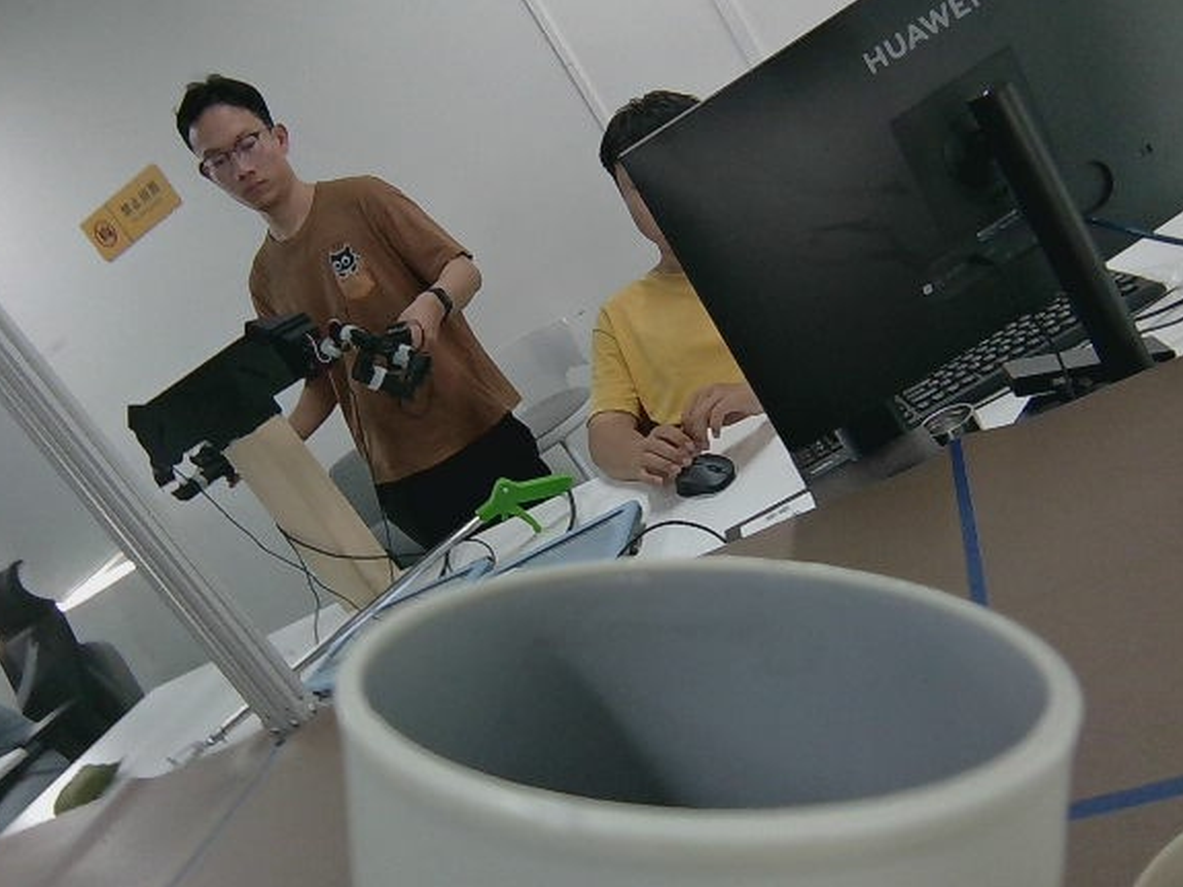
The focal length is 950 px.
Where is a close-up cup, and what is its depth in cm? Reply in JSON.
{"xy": [700, 754], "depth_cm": 15.4}
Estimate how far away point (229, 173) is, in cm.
208.6
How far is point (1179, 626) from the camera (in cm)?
48.6
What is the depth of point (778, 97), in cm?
79.9
